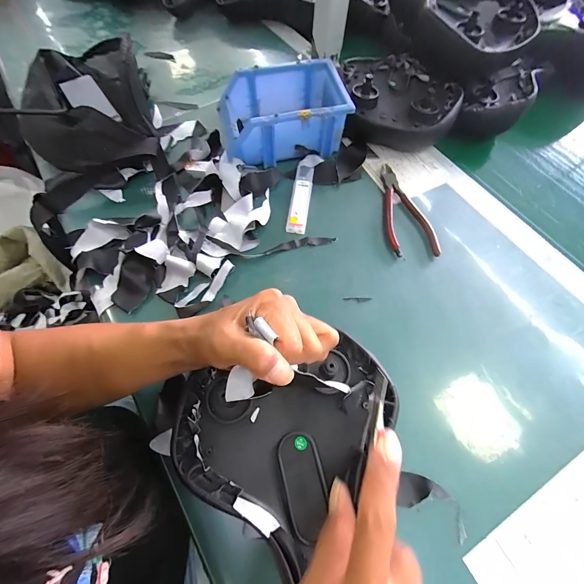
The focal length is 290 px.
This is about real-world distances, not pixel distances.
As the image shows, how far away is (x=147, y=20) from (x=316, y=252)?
70.5 cm

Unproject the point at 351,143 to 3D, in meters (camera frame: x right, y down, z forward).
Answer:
(0.095, -0.238, 0.466)

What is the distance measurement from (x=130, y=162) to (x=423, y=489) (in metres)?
0.522

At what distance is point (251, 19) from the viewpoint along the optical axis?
64.3 cm

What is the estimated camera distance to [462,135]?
1.648 ft

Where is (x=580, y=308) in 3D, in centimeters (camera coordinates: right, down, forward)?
(35.3, 2.0, 35.6)

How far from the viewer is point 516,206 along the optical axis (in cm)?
45.8

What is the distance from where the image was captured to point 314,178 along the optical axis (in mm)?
425

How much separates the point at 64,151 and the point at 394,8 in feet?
2.099

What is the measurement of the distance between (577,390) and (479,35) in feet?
1.605

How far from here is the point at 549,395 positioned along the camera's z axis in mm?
312

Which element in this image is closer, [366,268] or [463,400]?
[463,400]

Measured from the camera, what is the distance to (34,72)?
1.484 feet

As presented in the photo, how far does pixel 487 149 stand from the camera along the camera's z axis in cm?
53.1

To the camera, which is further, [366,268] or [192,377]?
[366,268]

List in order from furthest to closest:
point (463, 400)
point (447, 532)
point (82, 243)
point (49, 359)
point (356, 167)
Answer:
point (356, 167) → point (82, 243) → point (463, 400) → point (447, 532) → point (49, 359)

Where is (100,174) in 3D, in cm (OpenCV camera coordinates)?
(-26.1, -16.0, 39.6)

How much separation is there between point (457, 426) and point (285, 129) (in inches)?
16.34

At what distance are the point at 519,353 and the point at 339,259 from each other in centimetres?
23.1

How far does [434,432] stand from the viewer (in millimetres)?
299

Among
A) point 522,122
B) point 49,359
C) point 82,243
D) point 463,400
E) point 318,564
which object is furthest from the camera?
point 522,122

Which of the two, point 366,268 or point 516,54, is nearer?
point 366,268

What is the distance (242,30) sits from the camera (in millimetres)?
644
